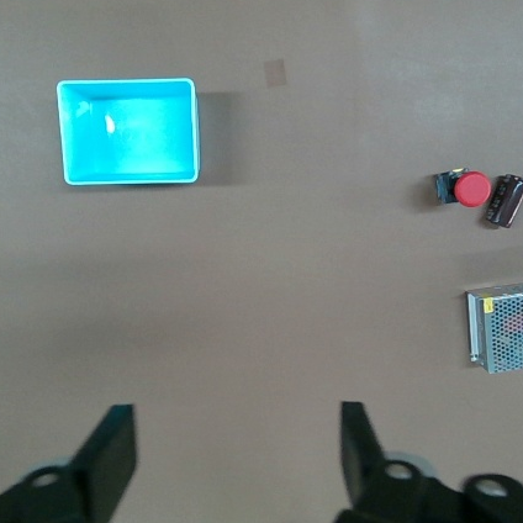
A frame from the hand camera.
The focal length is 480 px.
- Which side of the fingers is the red button on, and how far over in m?
- About 0.228m to the right, I think.
- Camera-to-red button range in m?
- Somewhere near 0.512m.
- I'd like to know the vertical offset, gripper frame, from my fingers' line to the red button. [m]
- I'd say 0.091m up.
